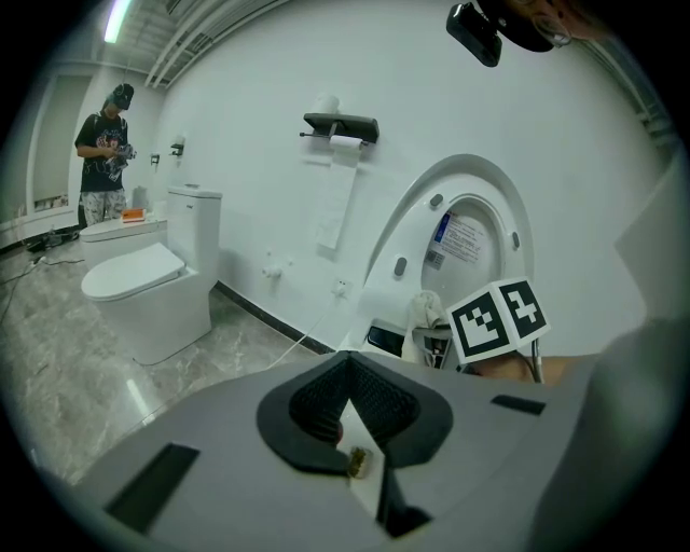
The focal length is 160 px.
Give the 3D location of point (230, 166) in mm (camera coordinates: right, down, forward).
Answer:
(-697, -659, 751)

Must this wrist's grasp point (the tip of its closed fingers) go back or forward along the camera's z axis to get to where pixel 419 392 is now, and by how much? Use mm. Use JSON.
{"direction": "back", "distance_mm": 51}

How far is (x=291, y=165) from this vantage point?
628 mm

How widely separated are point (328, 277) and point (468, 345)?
60.9cm

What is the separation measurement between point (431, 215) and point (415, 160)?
0.319 m

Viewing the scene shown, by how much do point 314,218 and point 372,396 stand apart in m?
0.671

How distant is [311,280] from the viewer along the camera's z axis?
29.09 inches

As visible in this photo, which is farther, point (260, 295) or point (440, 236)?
point (260, 295)

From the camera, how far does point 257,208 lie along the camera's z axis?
2.455 feet

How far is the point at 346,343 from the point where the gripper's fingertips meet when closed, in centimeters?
27.9

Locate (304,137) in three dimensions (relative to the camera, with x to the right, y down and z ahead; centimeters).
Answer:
(-17.9, -60.4, 57.4)

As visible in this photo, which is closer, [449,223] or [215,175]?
[449,223]

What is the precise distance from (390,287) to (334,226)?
0.352 metres

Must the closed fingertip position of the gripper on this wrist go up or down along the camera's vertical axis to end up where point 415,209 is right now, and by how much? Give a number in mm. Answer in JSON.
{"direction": "up", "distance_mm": 197}

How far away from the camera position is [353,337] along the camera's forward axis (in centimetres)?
35.7

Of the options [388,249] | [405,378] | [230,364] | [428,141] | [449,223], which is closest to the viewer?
[405,378]

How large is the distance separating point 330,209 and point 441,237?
382mm

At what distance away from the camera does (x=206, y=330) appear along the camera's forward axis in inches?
27.00

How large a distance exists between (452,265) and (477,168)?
0.926 feet

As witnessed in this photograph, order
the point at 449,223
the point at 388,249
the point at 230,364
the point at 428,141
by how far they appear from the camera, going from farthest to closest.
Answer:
the point at 230,364 → the point at 428,141 → the point at 449,223 → the point at 388,249

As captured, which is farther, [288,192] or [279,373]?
[288,192]

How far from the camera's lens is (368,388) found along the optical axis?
0.272 feet

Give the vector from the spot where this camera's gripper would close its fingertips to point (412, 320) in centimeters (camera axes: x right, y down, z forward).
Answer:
(11.1, 2.8, 16.2)

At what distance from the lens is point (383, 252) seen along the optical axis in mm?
325

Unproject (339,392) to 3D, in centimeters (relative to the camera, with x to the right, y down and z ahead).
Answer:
(-0.4, 7.7, 9.2)

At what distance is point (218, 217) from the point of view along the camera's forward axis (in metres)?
0.551

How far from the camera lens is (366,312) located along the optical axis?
0.336 metres
